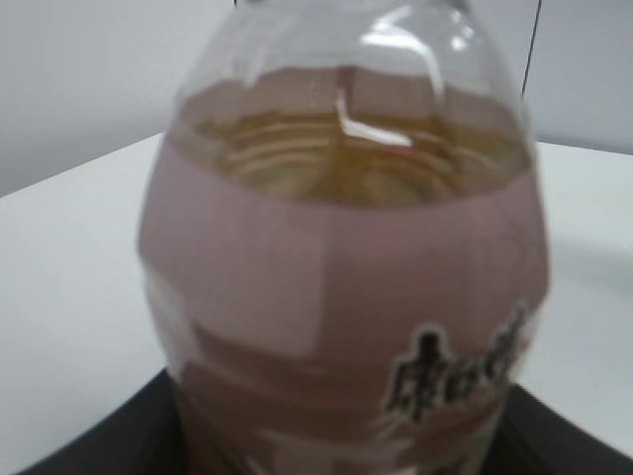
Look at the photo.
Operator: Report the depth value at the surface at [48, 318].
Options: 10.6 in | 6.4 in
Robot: 10.6 in
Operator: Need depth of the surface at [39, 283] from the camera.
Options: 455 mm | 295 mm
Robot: 295 mm
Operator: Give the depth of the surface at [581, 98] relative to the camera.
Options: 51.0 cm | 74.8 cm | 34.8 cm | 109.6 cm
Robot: 51.0 cm
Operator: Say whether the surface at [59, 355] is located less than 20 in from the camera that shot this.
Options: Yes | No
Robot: Yes
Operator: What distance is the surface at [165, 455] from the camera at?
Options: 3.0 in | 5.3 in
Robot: 3.0 in
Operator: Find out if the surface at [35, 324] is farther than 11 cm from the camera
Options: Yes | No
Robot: Yes
